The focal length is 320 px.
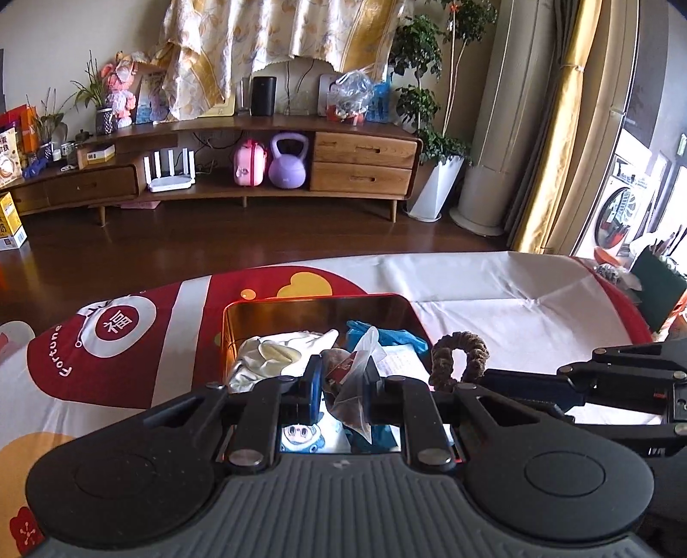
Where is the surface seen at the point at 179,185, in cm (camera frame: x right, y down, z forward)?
(-78.3, -49.1, 138.1)

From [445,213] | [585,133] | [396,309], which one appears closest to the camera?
[396,309]

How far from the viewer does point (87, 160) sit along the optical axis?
1096 millimetres

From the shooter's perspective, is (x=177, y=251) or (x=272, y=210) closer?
(x=177, y=251)

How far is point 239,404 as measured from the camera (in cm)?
8.9

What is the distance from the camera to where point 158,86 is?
1197 mm

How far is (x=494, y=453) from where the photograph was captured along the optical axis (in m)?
0.053

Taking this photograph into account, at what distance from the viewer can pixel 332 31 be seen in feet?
3.758

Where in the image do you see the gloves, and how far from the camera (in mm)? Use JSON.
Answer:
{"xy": [275, 354], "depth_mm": 215}

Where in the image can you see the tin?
(232, 326)

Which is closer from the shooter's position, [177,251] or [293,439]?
[293,439]

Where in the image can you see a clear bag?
(359, 378)

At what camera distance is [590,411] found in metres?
0.285

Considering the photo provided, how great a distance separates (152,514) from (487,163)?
1.838 metres

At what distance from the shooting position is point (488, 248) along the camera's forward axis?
63.71 inches

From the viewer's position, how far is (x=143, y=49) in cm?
104.2

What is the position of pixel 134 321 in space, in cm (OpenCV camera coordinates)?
(-23.9, 4.2, 31.8)

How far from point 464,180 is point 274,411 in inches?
74.09

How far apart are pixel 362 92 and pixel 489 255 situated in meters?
1.158

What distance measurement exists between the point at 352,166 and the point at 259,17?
2.871 ft
